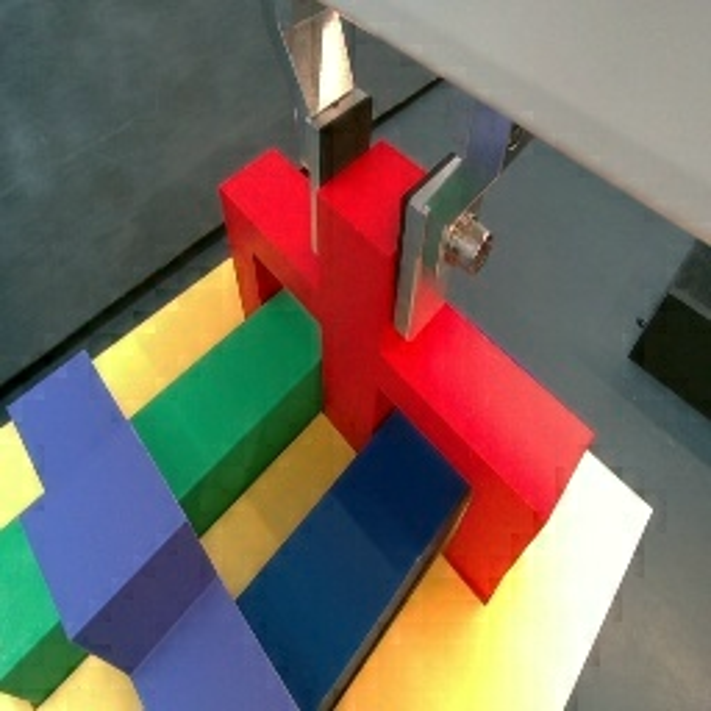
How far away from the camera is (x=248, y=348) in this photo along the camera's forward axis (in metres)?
0.192

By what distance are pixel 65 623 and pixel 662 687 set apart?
0.251 m

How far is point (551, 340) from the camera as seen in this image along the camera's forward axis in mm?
307

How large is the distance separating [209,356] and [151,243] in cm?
16.3

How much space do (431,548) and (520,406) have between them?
2.09 inches

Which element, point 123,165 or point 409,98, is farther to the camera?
point 409,98

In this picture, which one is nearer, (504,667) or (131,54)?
(504,667)

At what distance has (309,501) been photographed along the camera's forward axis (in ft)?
0.616

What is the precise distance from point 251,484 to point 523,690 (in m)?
0.123

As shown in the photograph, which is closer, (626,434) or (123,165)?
(626,434)

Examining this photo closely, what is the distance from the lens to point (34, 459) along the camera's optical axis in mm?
148

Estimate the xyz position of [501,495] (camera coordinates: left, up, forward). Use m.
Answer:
(-0.046, -0.031, 0.129)

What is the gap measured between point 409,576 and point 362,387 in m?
0.054

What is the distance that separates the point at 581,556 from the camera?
0.180 m

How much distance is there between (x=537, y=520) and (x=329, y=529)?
0.228ft

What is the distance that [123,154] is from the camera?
0.304 m

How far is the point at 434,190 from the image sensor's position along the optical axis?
0.107m

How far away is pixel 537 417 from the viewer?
13.4 cm

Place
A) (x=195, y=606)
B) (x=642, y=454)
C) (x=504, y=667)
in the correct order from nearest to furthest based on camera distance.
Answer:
1. (x=195, y=606)
2. (x=504, y=667)
3. (x=642, y=454)

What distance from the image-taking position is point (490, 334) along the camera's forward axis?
308 mm

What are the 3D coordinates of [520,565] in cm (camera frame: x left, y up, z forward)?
(-7.1, -6.4, 17.8)

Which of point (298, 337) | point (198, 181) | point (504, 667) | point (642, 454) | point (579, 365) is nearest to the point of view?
point (504, 667)

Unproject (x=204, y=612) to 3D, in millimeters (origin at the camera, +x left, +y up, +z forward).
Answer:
(42, -56, 128)
